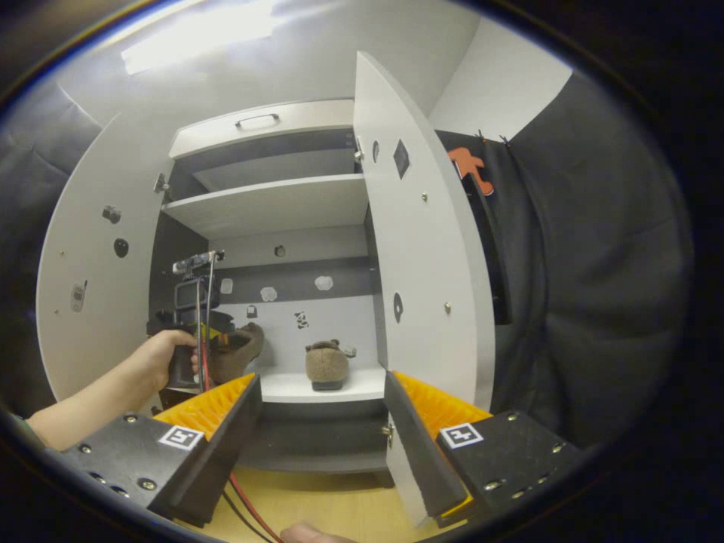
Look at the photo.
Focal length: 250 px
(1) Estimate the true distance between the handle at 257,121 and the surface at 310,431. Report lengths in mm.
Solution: 938 mm
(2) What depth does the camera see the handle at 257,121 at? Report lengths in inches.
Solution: 18.7 in
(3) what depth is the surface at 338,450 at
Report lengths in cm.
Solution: 39.8 cm
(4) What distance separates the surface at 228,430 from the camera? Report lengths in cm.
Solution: 7.0 cm
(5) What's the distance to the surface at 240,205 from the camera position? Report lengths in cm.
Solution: 50.8 cm
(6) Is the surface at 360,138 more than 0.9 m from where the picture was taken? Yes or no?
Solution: No
